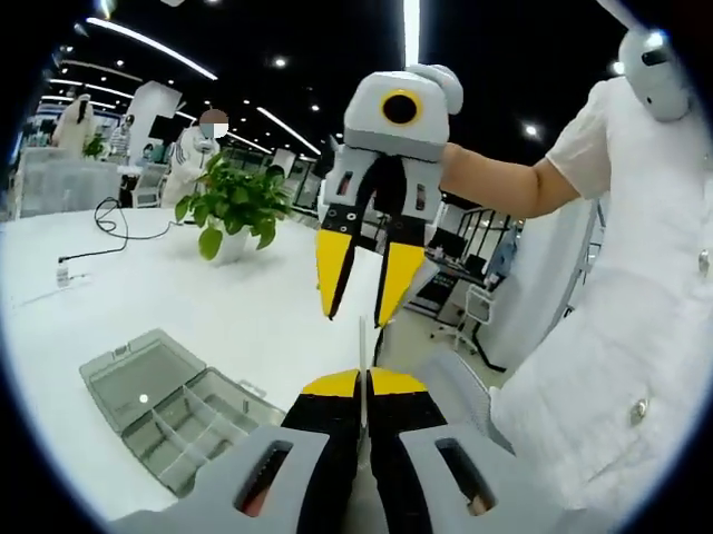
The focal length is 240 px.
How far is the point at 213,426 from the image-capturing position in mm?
183

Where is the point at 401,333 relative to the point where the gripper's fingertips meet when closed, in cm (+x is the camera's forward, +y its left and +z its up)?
(220.1, -39.9, -63.1)

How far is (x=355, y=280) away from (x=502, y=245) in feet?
7.859

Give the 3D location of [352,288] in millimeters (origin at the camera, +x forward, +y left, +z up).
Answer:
(860, 36, -83)

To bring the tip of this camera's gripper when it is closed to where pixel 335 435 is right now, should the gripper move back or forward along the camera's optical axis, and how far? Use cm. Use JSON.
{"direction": "back", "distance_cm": 5.6}

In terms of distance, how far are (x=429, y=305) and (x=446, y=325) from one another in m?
0.367

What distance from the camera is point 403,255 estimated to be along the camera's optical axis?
0.427 feet

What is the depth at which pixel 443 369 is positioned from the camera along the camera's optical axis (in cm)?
26.8

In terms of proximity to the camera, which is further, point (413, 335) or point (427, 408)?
point (413, 335)

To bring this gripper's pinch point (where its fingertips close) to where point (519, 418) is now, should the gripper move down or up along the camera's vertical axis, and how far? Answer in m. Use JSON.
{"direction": "down", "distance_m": 0.059}

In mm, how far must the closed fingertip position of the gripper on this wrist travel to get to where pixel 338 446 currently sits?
62

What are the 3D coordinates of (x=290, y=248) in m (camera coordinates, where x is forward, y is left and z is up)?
(1.076, 0.342, 0.083)

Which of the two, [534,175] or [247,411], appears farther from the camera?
[534,175]

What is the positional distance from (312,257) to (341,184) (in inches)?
36.76

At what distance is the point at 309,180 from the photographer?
16.213 feet

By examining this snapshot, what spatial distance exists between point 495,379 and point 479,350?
1.766ft

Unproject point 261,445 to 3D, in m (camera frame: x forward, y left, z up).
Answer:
(0.048, 0.029, -0.052)

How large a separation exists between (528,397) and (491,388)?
0.081 meters

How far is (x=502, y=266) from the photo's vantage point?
7.935ft

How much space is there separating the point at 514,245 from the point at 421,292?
1372 millimetres

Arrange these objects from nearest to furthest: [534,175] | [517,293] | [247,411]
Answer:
[247,411] < [534,175] < [517,293]

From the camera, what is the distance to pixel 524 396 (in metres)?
0.134

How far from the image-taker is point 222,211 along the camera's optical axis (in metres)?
0.546

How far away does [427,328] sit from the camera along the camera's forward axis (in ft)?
8.662

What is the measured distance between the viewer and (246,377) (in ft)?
0.949

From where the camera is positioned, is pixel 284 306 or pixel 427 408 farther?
pixel 284 306

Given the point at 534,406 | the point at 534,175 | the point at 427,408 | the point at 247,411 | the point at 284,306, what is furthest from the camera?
the point at 284,306
